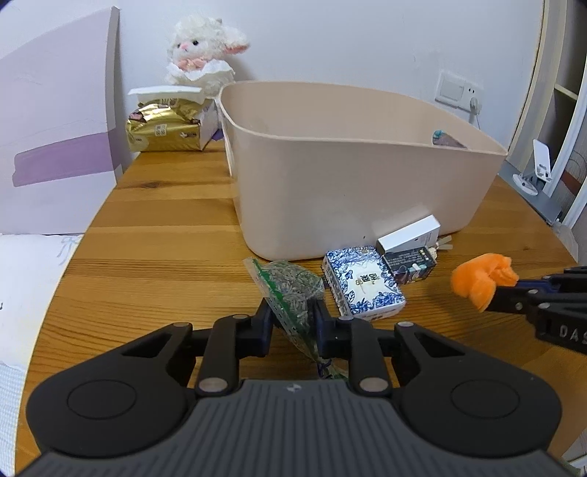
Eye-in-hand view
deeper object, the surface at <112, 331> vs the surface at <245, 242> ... The surface at <245, 242>
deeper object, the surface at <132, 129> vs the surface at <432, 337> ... The surface at <132, 129>
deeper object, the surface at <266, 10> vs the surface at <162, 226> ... The surface at <266, 10>
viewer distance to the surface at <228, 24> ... 43.6 cm
